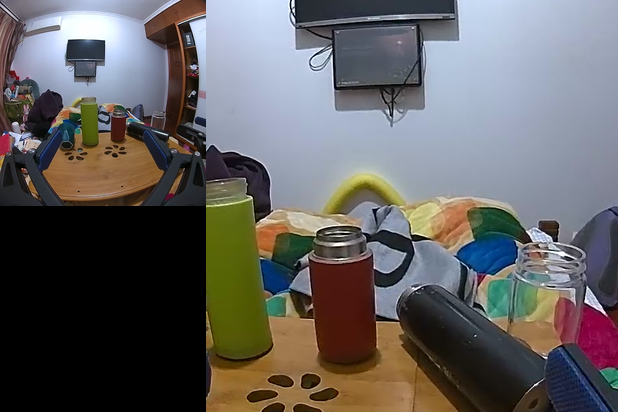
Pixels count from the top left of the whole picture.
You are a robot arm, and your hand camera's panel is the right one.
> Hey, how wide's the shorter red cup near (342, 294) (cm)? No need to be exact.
Roughly 6 centimetres.
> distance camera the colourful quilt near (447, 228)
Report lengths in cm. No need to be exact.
Roughly 106 centimetres.
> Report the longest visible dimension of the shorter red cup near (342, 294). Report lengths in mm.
Roughly 139 millimetres.
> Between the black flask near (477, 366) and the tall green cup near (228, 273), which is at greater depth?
The tall green cup.
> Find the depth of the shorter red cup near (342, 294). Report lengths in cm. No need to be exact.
Roughly 36 centimetres.
